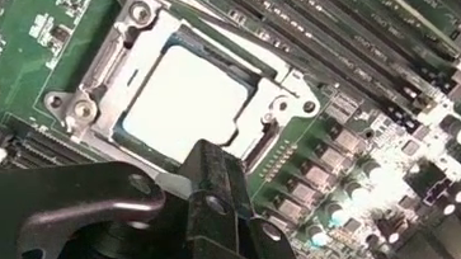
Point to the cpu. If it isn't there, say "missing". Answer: (182, 98)
